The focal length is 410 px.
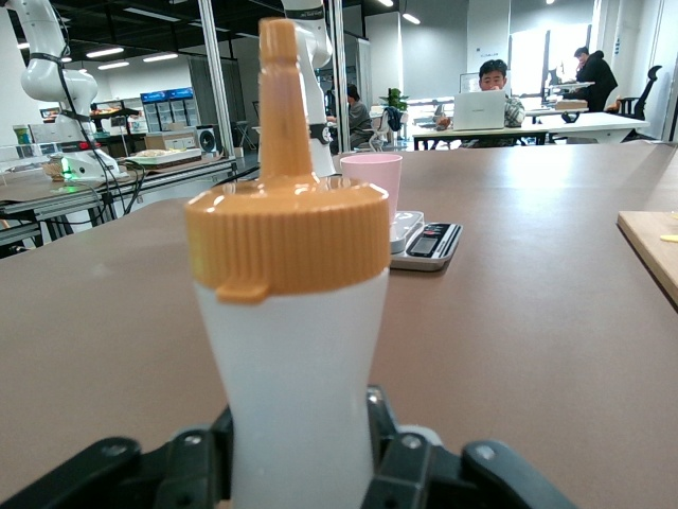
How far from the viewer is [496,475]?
0.100m

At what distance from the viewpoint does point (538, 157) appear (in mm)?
1230

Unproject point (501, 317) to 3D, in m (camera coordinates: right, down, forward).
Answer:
(0.140, 0.054, 0.357)

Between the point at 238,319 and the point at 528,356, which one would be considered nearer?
the point at 238,319

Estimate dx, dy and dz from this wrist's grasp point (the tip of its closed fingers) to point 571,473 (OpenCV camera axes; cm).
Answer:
(12.6, 4.9, 4.0)

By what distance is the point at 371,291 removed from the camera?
0.096 meters

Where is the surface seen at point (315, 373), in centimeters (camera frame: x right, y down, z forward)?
(-0.6, 2.8, 9.7)

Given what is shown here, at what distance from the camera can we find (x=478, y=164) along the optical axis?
1178 mm

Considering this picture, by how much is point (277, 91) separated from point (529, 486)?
0.353ft

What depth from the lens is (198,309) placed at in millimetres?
414

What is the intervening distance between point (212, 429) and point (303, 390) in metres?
0.042

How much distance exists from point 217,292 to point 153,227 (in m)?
0.734

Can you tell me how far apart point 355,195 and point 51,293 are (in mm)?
529

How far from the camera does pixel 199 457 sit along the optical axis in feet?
0.349

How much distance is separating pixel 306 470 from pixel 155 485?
37 millimetres

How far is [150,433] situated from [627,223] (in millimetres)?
589

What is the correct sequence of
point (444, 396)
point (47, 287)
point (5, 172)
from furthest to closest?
point (5, 172)
point (47, 287)
point (444, 396)

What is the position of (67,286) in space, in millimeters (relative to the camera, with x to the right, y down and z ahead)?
(-336, 37, 498)

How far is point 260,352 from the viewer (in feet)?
0.307

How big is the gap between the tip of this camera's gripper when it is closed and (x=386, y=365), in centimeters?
14.7

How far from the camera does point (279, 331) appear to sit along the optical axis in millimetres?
90

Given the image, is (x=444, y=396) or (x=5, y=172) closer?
(x=444, y=396)

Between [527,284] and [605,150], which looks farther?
[605,150]

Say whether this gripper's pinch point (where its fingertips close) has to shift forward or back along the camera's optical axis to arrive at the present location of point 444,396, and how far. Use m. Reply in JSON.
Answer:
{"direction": "forward", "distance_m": 0.102}

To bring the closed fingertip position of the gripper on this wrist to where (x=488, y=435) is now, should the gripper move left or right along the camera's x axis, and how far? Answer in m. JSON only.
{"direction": "right", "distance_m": 0.095}

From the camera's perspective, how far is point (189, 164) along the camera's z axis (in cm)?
198.8

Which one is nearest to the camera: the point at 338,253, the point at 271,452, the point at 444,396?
the point at 338,253
